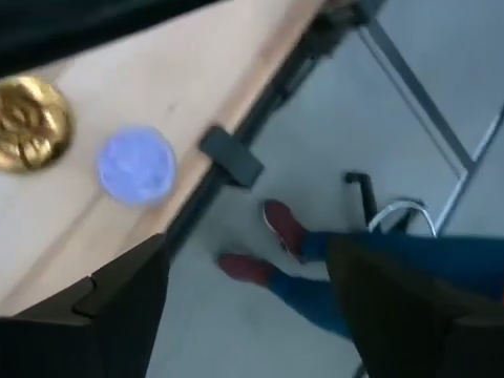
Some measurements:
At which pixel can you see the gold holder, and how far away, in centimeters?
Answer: x=15, y=122, 21.1 cm
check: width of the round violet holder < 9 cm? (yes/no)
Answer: yes
